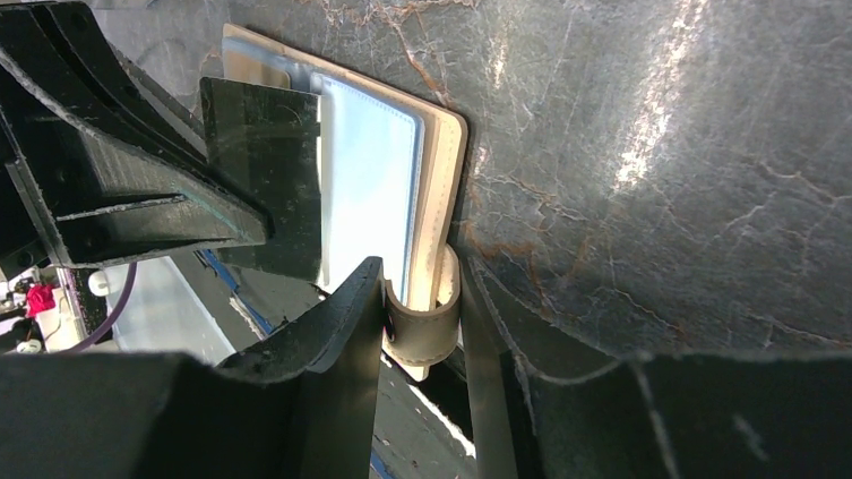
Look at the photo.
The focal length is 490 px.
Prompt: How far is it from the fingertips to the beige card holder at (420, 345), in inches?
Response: 1.0

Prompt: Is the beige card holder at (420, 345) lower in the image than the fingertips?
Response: yes

